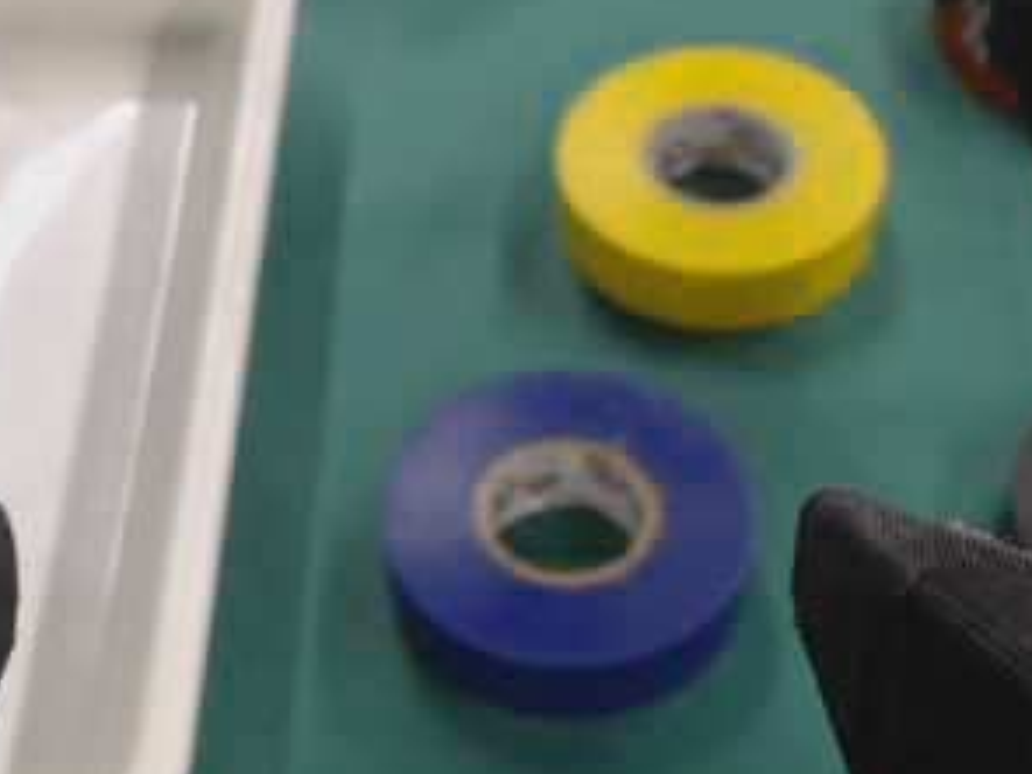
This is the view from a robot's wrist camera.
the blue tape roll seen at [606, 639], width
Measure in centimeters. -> 7.3 cm
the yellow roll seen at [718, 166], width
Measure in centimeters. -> 7.2 cm
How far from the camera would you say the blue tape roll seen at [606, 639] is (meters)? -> 0.428 m
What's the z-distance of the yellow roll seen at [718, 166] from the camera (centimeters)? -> 52.7 cm
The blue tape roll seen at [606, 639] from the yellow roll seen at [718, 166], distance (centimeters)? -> 14.9 cm
